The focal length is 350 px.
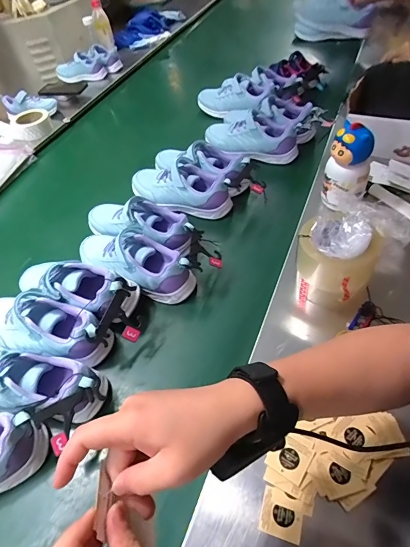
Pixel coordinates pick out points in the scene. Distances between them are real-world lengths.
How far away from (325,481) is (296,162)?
666 mm

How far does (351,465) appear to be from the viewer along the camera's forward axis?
0.40 metres

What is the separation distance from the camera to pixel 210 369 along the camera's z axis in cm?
53.7

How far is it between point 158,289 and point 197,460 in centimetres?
37.9

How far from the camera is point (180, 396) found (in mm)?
251

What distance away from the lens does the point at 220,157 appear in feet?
2.55

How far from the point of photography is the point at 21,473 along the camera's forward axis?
44.5cm

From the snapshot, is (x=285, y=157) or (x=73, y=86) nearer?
(x=285, y=157)

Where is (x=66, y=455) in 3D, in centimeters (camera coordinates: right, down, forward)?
(-9.3, 12.2, 23.4)

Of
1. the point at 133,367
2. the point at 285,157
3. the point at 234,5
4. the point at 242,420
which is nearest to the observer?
the point at 242,420

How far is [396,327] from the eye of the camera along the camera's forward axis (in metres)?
0.33

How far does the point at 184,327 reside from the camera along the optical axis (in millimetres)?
581

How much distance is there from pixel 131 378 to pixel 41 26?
4.192 ft

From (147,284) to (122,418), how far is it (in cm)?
36.7

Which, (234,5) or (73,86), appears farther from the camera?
(234,5)

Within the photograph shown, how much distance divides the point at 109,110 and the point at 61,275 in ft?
3.62

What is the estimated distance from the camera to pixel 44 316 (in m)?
0.56

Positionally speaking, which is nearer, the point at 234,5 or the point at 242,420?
the point at 242,420

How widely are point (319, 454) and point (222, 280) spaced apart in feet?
1.08

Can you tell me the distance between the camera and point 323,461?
0.40m

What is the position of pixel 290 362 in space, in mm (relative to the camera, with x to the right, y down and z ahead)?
(72, 75, 295)

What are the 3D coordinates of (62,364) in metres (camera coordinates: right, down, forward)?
(-0.202, 0.128, 0.493)

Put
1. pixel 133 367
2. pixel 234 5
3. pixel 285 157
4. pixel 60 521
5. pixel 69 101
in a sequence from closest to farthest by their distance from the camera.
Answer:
1. pixel 60 521
2. pixel 133 367
3. pixel 285 157
4. pixel 69 101
5. pixel 234 5
